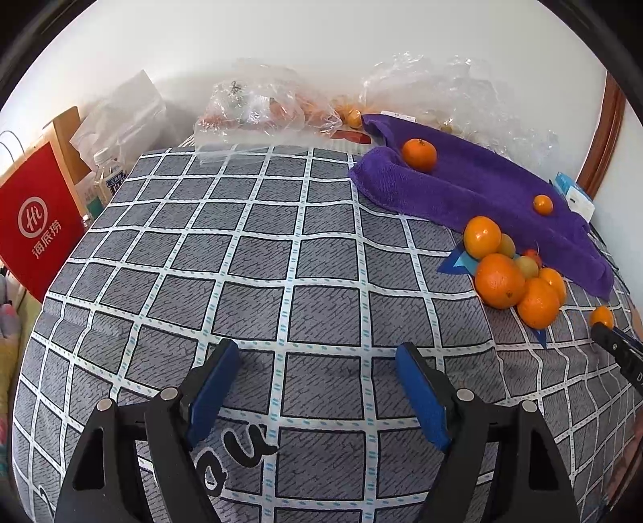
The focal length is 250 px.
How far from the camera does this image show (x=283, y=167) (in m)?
0.224

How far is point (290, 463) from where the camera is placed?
8.1 cm

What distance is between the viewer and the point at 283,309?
131 mm

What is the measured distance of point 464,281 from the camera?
0.500 feet

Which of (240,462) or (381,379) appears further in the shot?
(381,379)

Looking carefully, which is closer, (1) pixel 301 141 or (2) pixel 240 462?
(2) pixel 240 462

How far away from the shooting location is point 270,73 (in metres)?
0.346

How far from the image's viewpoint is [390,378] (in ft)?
0.360

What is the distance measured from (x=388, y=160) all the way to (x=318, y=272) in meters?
0.115

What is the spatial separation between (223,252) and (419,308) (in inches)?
5.04

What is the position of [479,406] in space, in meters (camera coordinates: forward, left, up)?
(0.061, -0.053, -0.042)

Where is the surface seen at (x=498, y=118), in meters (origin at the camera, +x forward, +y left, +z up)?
(0.297, -0.340, 0.303)

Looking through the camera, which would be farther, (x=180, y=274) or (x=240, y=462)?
(x=180, y=274)

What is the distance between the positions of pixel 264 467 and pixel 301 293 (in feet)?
0.301

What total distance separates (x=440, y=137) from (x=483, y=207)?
197 mm

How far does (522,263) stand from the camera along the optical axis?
150 millimetres

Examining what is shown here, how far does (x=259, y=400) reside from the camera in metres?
0.099
